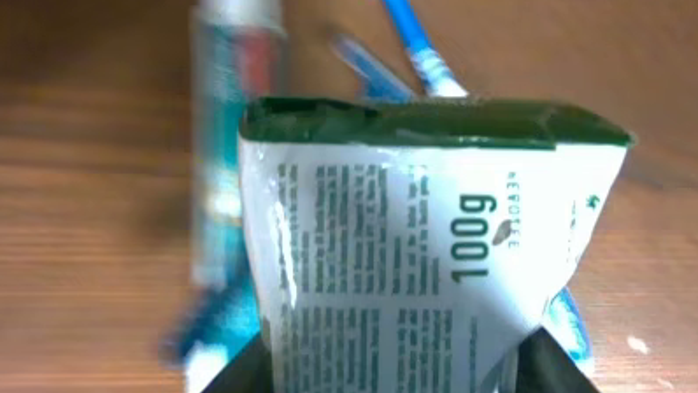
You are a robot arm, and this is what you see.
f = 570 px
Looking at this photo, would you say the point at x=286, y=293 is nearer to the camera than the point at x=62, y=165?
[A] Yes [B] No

[A] Yes

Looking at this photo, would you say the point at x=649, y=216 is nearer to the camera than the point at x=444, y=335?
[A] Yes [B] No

[B] No

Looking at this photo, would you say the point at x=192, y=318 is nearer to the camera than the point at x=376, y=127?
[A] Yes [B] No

[B] No

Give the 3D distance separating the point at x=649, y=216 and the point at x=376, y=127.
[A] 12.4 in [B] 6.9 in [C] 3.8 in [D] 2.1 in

[B] 6.9 in

